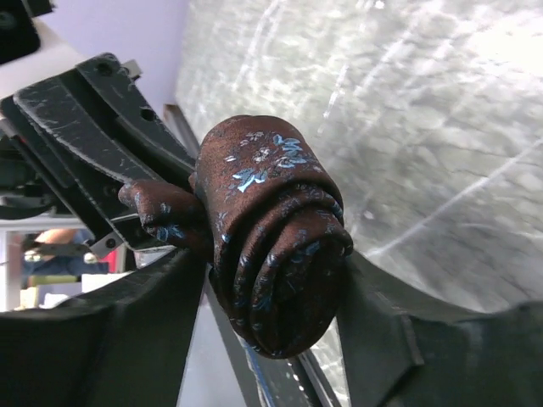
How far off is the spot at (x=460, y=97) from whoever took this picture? approx. 17.5 cm
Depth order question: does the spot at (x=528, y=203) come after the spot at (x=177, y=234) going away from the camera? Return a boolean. true
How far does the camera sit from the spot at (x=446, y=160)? approx. 18.1 cm
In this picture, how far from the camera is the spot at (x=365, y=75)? approx. 23.4 cm
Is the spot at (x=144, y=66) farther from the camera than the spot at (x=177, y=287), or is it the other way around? the spot at (x=144, y=66)
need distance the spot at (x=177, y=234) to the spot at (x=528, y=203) approx. 15.1 cm
